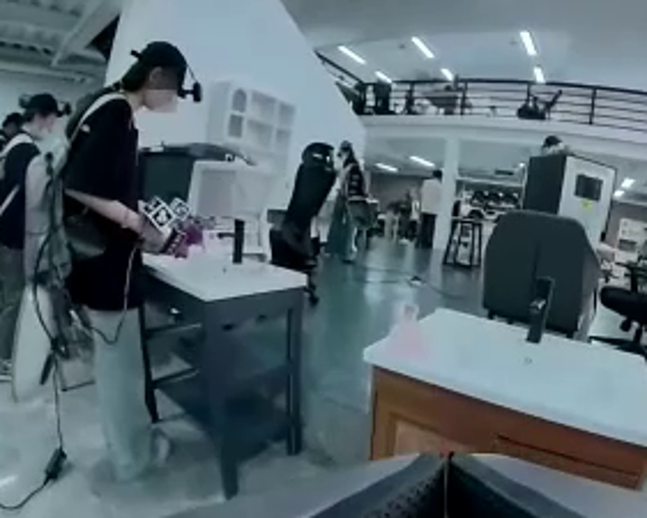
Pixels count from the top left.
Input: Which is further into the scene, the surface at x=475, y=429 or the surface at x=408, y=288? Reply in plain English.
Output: Probably the surface at x=408, y=288.
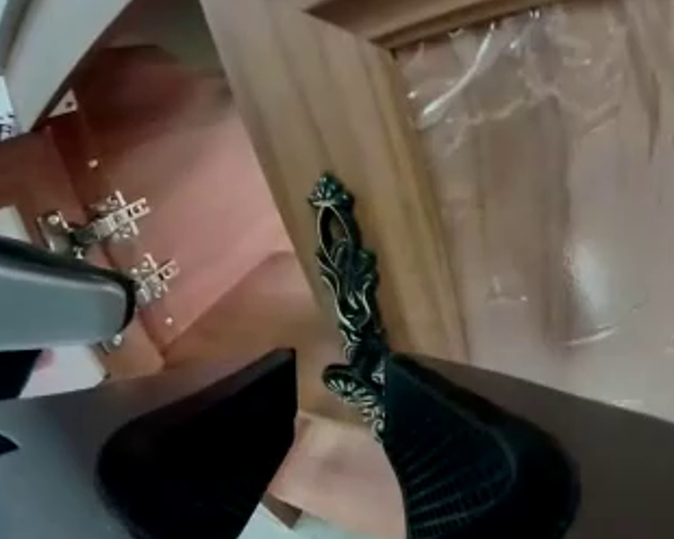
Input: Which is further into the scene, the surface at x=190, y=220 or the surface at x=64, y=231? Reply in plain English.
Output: Probably the surface at x=190, y=220.
